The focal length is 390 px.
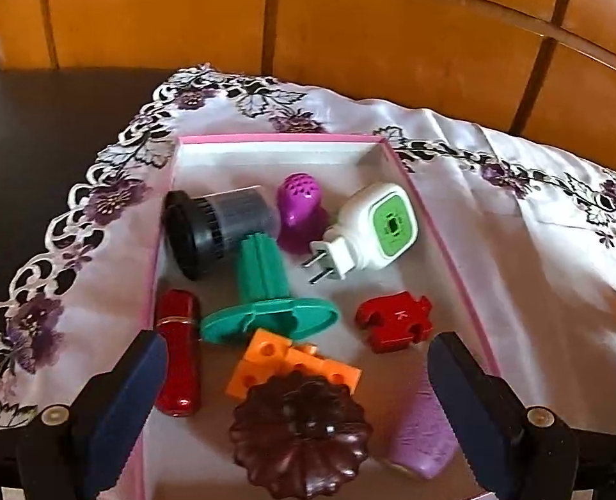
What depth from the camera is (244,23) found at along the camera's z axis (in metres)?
0.468

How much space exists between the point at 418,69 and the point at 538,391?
0.431 metres

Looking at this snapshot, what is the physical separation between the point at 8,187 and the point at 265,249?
0.286 metres

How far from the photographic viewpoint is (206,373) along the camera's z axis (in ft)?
0.692

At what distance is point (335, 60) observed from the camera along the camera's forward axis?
0.493m

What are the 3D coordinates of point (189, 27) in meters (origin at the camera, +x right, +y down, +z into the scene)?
(-0.168, -0.315, 0.477)

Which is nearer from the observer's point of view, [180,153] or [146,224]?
[146,224]

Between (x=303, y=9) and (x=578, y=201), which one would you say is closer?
(x=578, y=201)

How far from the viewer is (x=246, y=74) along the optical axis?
52.5 cm

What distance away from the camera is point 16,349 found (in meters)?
0.198

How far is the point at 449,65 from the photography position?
472mm

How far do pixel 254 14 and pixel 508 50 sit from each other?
35.2 centimetres

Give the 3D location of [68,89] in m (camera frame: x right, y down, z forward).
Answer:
(-0.342, -0.224, 0.450)

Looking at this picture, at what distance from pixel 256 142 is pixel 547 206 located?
0.316m

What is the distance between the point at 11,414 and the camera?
0.170 meters

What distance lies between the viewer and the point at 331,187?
13.09 inches

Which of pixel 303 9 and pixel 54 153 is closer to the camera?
pixel 54 153

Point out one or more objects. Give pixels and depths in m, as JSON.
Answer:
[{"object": "dark brown fluted lid", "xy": [300, 437], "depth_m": 0.145}, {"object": "pink tray", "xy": [446, 322], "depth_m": 0.247}, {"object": "orange block", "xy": [287, 366], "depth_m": 0.196}, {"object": "green spindle", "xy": [265, 293], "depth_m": 0.211}, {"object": "black-and-grey cylinder", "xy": [213, 229], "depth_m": 0.227}, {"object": "red case", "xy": [178, 360], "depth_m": 0.193}]
